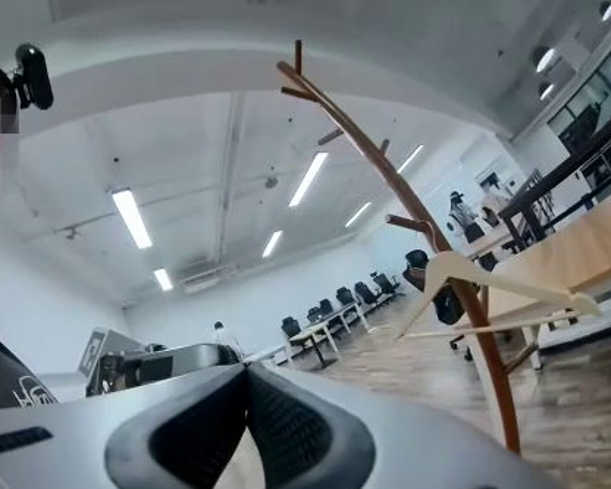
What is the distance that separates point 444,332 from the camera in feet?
8.403

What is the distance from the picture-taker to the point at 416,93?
1.743 meters

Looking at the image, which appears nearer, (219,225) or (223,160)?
(223,160)

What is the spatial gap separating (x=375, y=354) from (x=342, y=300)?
2.615 m

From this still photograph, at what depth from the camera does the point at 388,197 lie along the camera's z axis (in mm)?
6137

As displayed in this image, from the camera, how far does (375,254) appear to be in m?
6.443

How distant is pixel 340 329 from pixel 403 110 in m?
5.113

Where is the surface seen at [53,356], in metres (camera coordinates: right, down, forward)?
(-2.751, 1.293, 1.308)

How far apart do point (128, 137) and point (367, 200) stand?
581.2cm

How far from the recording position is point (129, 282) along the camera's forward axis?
11.789 feet

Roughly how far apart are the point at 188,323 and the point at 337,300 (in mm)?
3776

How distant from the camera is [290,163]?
3.746 m

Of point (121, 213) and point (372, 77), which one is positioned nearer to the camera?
point (372, 77)

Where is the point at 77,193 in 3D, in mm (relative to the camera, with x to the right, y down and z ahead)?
(-2507, -630, 1638)

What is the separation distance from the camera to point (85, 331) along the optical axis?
7.165ft

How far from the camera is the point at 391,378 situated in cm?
216.4

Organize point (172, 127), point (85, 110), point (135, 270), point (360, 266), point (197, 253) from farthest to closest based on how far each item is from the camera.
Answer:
point (360, 266) > point (197, 253) > point (135, 270) > point (172, 127) > point (85, 110)

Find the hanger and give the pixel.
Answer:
[501,301]
